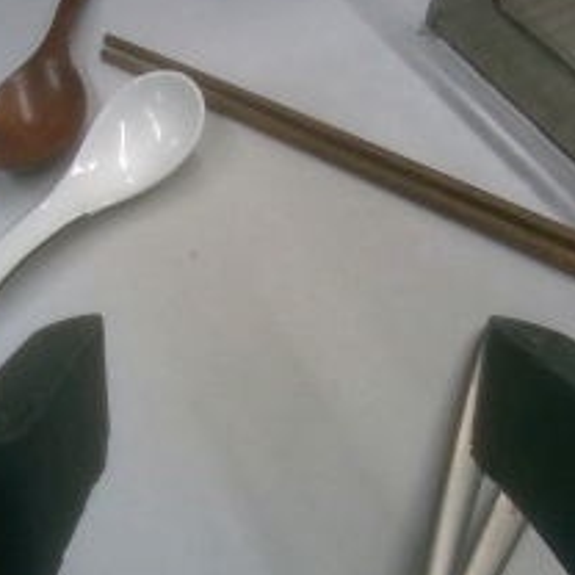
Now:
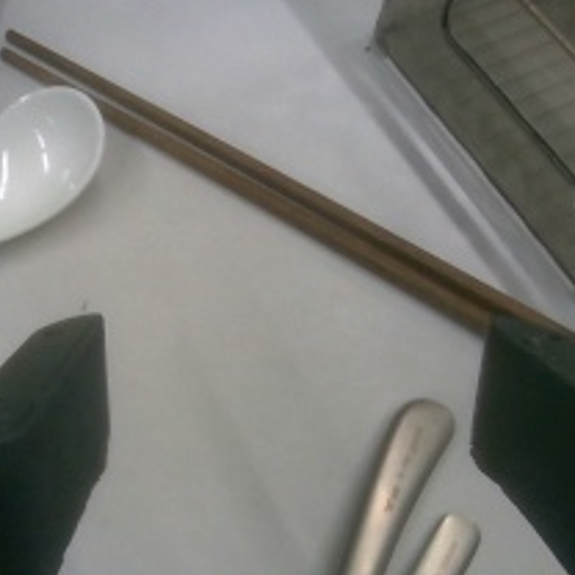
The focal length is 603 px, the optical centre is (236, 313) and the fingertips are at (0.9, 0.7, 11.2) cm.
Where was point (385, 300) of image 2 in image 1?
[459, 238]
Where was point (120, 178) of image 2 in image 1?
[214, 149]
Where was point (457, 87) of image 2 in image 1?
[508, 58]
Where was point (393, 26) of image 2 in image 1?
[444, 10]
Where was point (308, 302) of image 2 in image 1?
[391, 243]
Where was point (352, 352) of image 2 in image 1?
[435, 283]
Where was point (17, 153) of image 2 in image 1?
[132, 125]
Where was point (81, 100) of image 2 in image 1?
[183, 80]
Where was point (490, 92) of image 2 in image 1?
[544, 55]
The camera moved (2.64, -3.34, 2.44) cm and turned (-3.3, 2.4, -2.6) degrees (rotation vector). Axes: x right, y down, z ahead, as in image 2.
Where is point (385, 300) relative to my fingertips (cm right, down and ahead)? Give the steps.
In image 1: (459, 238)
Lens distortion: small
With the camera's turn undone = (459, 238) rotated by (3.3, -2.4, 2.6) degrees = (436, 213)
Disparity in y = 213 - 300 = -87 px
Pixels from centre = 213 - 313 = -100 px
Depth = (focal length * move down - pixels from centre * move ahead) / disparity = (603 * (-3.34) - (-100) * 2.44) / (-87) = (-2014.02 - (-244)) / (-87) = -1770.02 / (-87) = 20.3 cm
Right of the camera = (x - centre x) * depth / focal length = (385 - 236) * 20.3 / 603 = 5.0 cm
Down from the camera = (y - centre y) * depth / focal length = (300 - 313) * 20.3 / 603 = -0.4 cm
From the fingertips = (right, down, depth) - fingertips = (5.0, -0.4, 20.3) - (0.9, 0.7, 11.2) = (4.1, -1.1, 9.1) cm
Is that point where the fingertips would close? no
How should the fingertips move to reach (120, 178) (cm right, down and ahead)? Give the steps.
In image 1: (214, 149)
Lens distortion: small
With the camera's turn undone = (214, 149) rotated by (3.3, -2.4, 2.6) degrees = (196, 109)
Disparity in x = 196 - 120 = 76 px
Pixels from centre = 196 - 236 = -40 px
Depth = (focal length * move right - pixels from centre * move ahead) / disparity = (603 * 2.64 - (-40) * 2.44) / 76 = (1591.92 - (-97.6)) / 76 = 1689.52 / 76 = 22.2 cm
Right of the camera = (x - centre x) * depth / focal length = (120 - 236) * 22.2 / 603 = -4.3 cm
Down from the camera = (y - centre y) * depth / focal length = (178 - 313) * 22.2 / 603 = -5.0 cm
From the fingertips = (right, down, depth) - fingertips = (-4.3, -5.0, 22.2) - (0.9, 0.7, 11.2) = (-5.2, -5.7, 11.0) cm
Is that point where the fingertips would close? no
